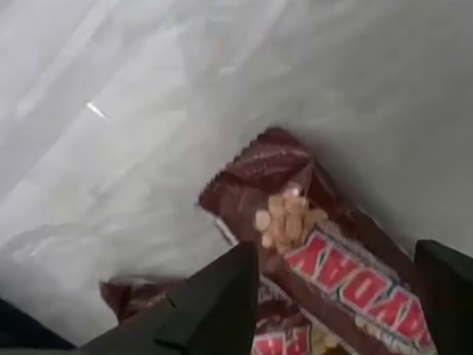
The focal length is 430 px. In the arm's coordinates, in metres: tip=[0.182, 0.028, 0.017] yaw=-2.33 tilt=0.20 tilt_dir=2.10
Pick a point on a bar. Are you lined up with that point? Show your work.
Bar: pixel (325, 267)
Going straight down, the gripper lands at: (334, 254)
Offset right in the image ≈ -0.002 m
Offset up in the image ≈ -0.003 m
Image right, in the arm's axes = (cos(yaw), sin(yaw)) = (cos(-2.33), sin(-2.33)) = (-0.688, -0.725)
Image up, in the arm's axes = (-sin(yaw), cos(yaw)) = (0.725, -0.688)
Move = offset right × image right + offset up × image up = -0.002 × (-0.688, -0.725) + (-0.003) × (0.725, -0.688) = (-0.001, 0.004) m
New position = tip + move = (0.182, 0.028) + (-0.001, 0.004) = (0.181, 0.032) m
Length of the move = √((-0.001)² + 0.004²) = 0.004 m
Lined up (within 0.02 m)? 0.004 < 0.02, so yes
